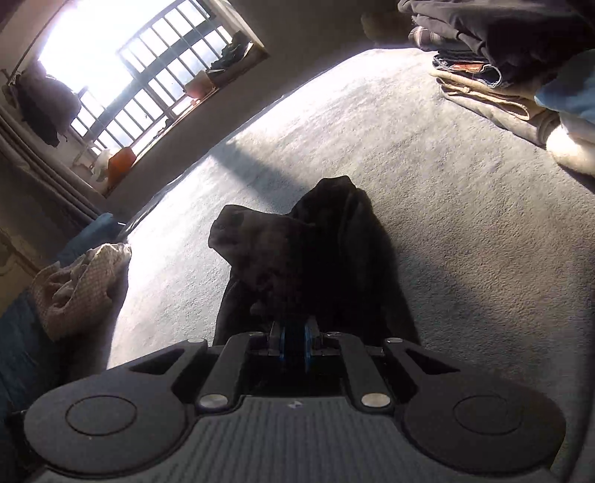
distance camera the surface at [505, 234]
Roughly 0.189 m.
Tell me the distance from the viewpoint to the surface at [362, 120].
Its depth is about 0.436 m.
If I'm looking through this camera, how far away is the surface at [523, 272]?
About 0.163 m from the camera.
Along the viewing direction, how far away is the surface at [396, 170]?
Looks like 0.313 m.
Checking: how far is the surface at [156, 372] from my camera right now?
Its depth is about 0.068 m.
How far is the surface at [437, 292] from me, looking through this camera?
Somewhere near 0.203 m.
